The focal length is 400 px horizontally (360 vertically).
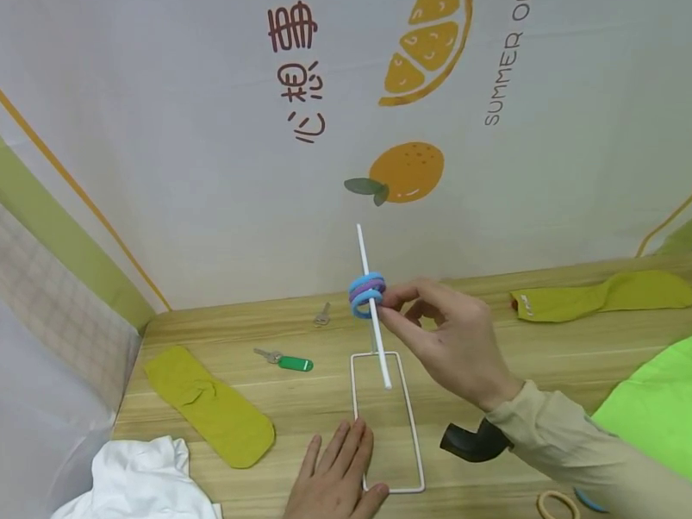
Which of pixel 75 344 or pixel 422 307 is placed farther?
pixel 75 344

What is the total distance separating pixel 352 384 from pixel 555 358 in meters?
0.299

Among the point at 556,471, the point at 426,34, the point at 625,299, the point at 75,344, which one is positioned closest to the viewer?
the point at 556,471

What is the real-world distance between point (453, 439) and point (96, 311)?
0.547 m

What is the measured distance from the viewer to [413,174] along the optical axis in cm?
53.1

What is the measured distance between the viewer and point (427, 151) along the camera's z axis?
511 mm

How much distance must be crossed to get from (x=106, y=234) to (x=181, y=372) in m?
0.272

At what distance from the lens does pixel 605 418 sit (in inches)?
20.58

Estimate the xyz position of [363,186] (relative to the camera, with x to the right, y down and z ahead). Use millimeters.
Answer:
(21, -104, 527)

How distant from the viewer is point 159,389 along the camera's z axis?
23.50 inches

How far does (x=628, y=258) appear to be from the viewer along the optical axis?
0.732m

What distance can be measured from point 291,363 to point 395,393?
0.166m

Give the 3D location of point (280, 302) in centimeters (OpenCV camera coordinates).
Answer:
(-12.3, 9.0, 74.0)

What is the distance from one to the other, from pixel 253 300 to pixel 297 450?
1.020 feet

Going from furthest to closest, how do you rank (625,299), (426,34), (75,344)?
(625,299), (75,344), (426,34)

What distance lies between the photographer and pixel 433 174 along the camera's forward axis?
0.540 metres

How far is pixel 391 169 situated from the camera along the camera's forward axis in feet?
1.701

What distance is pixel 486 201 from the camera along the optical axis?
0.624 m

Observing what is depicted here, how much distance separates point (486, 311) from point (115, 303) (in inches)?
20.90

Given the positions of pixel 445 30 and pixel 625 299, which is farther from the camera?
pixel 625 299

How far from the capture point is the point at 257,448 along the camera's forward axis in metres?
0.525

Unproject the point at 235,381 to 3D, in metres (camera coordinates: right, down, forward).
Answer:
(-0.173, 0.211, 0.608)

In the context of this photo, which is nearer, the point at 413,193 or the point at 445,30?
the point at 445,30
